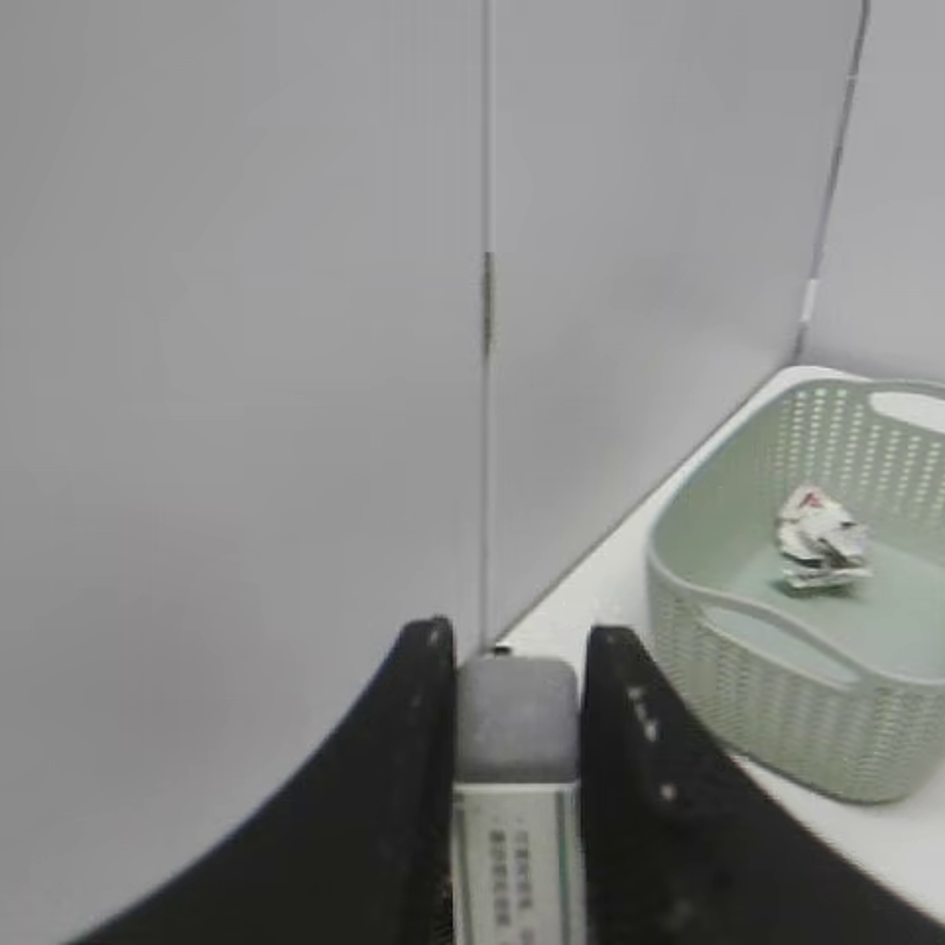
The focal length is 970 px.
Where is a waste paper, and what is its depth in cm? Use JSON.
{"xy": [821, 542], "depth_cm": 53.1}
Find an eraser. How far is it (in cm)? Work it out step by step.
Location: (516, 798)
Endpoints: (453, 796), (577, 796)
Apparent span = 577 - 453 = 124 px
Actual span ≈ 1.3 cm
Distance = focal length × actual span / apparent span = 970 × 1.3 / 124 = 10.2 cm
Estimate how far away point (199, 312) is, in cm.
28.6
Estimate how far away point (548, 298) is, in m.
0.437
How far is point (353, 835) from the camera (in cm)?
7.4
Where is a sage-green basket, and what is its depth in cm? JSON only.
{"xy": [733, 652], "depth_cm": 40.2}
